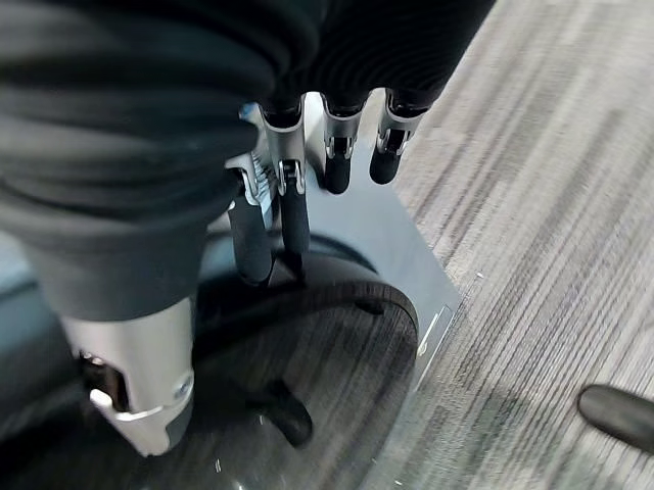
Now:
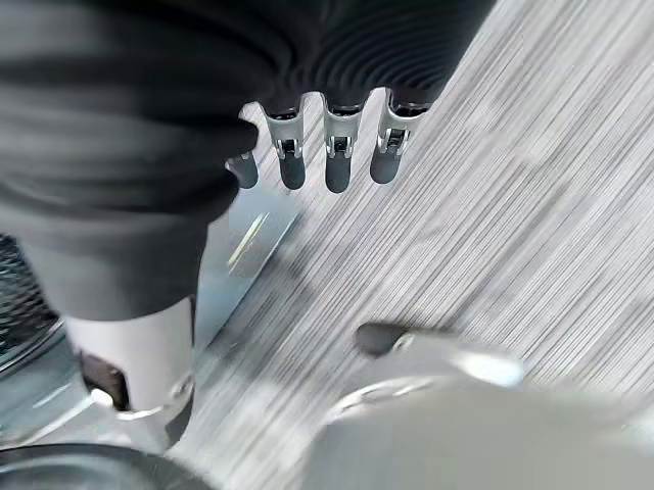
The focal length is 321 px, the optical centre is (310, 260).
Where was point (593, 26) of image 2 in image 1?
out of view
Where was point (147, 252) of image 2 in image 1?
on the gripper
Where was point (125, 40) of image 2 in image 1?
on the gripper
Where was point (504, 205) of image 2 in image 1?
out of view
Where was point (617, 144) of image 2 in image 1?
out of view
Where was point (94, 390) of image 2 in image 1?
on the gripper
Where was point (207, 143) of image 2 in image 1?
on the gripper
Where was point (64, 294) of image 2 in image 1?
on the gripper
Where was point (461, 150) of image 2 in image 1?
out of view
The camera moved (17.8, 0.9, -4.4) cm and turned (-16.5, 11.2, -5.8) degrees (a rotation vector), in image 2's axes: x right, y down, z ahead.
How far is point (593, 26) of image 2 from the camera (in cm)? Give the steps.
In image 1: out of view, so can't triangulate
Depth by eye ≈ 48.9 cm
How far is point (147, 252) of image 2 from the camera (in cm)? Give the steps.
In image 1: it moves with the camera, so can't triangulate
Depth by eye ≈ 5.5 cm
